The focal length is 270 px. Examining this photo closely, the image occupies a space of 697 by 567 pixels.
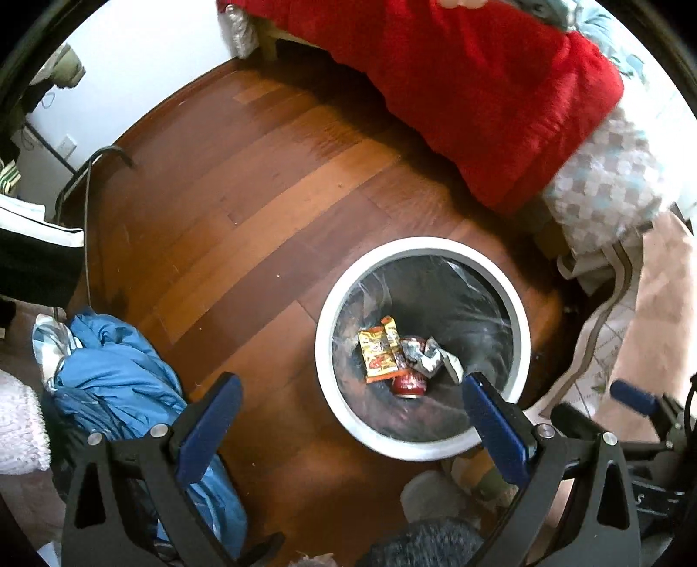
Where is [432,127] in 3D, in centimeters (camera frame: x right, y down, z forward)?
(18.6, -38.2, 50.3)

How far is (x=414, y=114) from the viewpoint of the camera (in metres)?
0.513

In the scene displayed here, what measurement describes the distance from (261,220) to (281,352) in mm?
309

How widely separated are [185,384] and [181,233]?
0.384 m

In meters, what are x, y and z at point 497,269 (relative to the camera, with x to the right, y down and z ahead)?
(0.168, -0.030, 0.275)

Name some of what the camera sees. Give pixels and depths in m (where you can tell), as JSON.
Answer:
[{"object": "orange snack wrapper", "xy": [377, 354], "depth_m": 0.452}, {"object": "red blanket", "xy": [479, 87], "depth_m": 0.342}, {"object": "white round trash bin", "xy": [324, 349], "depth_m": 0.258}, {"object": "red can", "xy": [408, 384], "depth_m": 0.433}, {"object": "checked pillow", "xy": [610, 179]}]

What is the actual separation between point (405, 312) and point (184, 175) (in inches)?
29.26

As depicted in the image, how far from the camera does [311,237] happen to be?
1.909ft

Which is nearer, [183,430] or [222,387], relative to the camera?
[183,430]

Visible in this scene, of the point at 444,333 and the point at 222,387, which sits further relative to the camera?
the point at 444,333

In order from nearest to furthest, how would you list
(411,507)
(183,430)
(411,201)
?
1. (183,430)
2. (411,507)
3. (411,201)

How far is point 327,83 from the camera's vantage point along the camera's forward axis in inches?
29.33

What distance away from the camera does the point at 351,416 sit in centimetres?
24.4

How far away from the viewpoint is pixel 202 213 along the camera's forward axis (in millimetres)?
603

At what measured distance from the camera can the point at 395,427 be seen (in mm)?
292

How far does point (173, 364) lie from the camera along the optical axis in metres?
0.504

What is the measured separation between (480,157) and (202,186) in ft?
2.328

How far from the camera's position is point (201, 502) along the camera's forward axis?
28.8 centimetres
